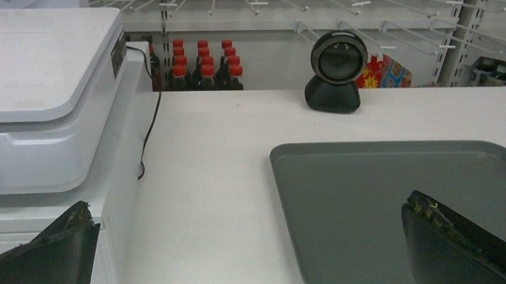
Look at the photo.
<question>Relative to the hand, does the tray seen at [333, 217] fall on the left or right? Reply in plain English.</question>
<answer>Horizontally, the tray seen at [333, 217] is offset from the gripper to the right.</answer>
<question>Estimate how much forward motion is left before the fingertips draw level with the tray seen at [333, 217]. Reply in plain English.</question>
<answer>The axial distance from the jaws to the tray seen at [333, 217] is 24.1 centimetres.</answer>
